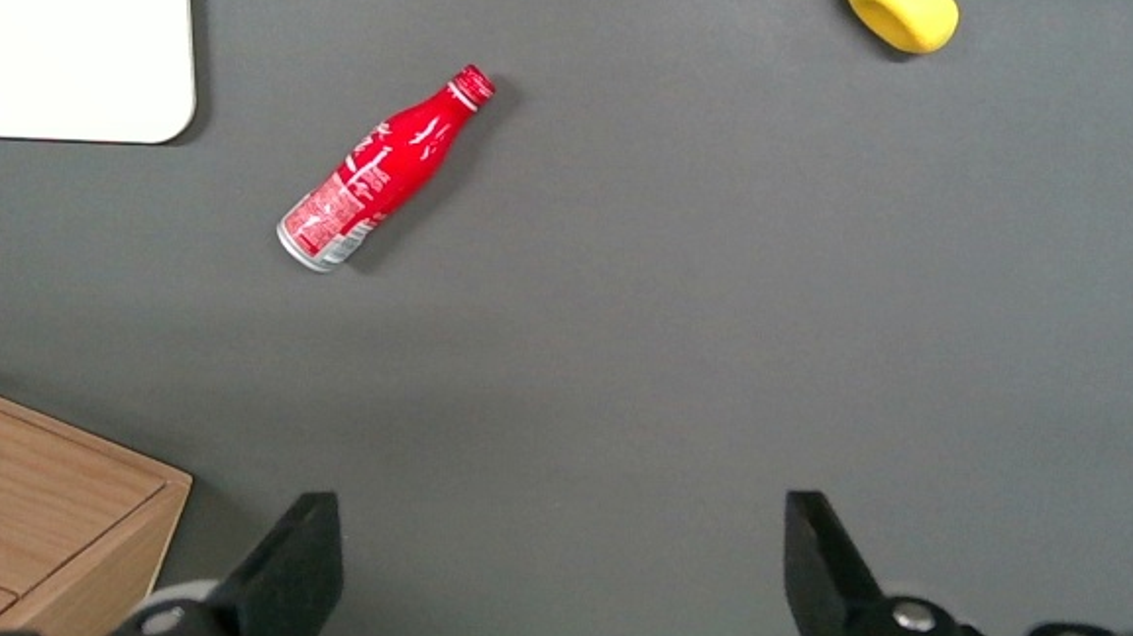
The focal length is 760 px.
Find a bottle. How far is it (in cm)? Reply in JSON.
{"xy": [403, 152], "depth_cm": 52.7}
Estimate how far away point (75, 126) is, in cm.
56.9
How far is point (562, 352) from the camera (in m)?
0.605
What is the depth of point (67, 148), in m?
0.574
